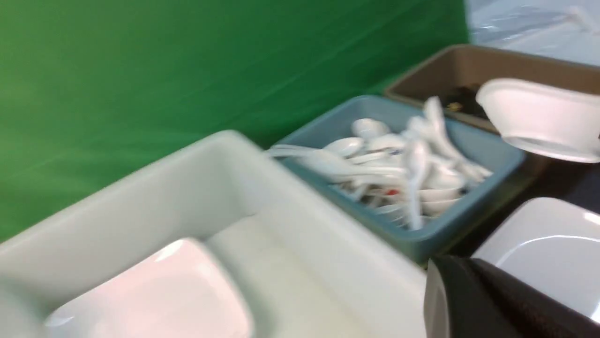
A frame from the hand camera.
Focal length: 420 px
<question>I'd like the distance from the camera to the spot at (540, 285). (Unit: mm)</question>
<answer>The depth is 488 mm.</answer>
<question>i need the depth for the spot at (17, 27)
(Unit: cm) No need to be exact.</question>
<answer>The camera is 48 cm from the spot at (17, 27).</answer>
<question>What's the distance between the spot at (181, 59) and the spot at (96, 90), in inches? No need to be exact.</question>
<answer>That's roughly 5 in.</answer>
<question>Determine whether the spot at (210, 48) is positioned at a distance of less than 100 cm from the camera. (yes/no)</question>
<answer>yes</answer>
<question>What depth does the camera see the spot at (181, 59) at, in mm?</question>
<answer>It's roughly 584 mm from the lens.</answer>
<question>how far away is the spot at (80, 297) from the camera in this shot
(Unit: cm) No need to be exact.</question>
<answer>That's 59 cm.</answer>
